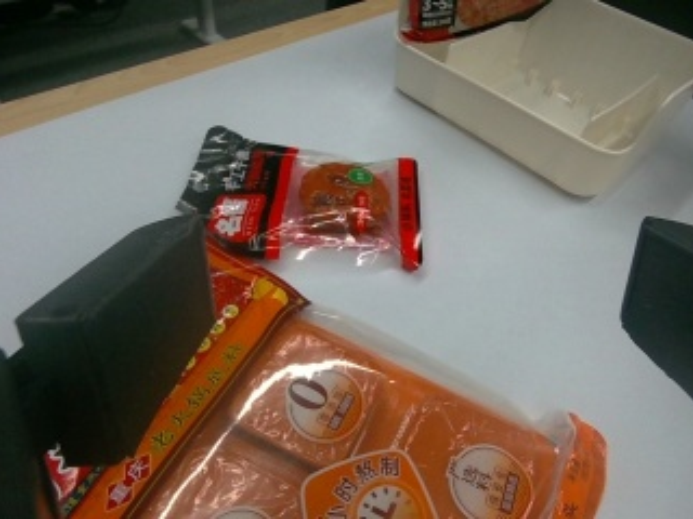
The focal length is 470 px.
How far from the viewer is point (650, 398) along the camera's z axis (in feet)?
0.808

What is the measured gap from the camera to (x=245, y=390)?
0.221 metres

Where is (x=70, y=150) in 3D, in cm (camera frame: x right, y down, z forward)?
(-19.6, -7.8, 35.3)

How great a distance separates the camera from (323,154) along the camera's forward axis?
14.15 inches

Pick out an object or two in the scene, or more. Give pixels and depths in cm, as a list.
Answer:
- large orange snack pack [362,433]: 20.9 cm
- small red candy packet [308,206]: 30.3 cm
- tray [561,130]: 32.1 cm

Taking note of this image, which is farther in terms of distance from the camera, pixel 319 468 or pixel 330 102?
pixel 330 102

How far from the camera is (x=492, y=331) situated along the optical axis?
0.270 metres

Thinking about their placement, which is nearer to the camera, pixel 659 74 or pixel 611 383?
pixel 611 383

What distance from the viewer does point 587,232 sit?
331 millimetres

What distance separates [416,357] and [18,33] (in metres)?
2.095

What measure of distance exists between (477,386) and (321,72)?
1.099 ft

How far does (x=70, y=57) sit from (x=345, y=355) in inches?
73.87

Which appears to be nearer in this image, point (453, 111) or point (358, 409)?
point (358, 409)

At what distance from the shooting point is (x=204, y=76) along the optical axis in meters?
0.431

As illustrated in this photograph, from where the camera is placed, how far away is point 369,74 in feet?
1.494

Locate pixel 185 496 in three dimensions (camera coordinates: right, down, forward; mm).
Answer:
(-64, 94, 192)

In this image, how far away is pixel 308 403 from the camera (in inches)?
8.51

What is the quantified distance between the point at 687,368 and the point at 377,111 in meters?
0.374
